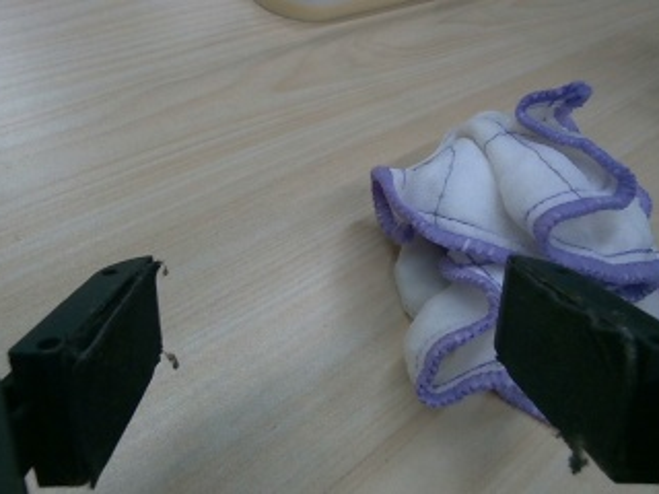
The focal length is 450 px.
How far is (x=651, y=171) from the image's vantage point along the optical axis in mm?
266

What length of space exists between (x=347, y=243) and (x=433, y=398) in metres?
0.075

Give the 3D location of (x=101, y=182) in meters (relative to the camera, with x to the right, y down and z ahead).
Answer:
(-0.092, -0.026, 0.173)

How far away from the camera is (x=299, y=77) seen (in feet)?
0.810

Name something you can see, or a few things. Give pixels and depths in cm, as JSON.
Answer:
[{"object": "cloth", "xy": [519, 217], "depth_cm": 14.3}]

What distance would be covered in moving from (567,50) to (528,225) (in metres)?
0.266

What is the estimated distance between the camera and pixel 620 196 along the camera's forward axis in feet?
0.481

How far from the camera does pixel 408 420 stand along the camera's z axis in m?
0.146

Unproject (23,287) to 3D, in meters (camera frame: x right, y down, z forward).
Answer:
(-0.102, 0.013, 0.141)

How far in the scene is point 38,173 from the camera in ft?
0.554

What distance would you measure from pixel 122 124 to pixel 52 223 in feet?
0.199

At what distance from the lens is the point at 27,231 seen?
153 millimetres

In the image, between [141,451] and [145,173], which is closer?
[141,451]

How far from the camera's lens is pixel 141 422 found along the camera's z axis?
0.126 metres

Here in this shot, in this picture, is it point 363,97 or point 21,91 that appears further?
point 363,97

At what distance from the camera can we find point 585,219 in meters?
0.150

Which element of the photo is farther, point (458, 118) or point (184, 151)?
point (458, 118)

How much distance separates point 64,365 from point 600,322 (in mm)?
78
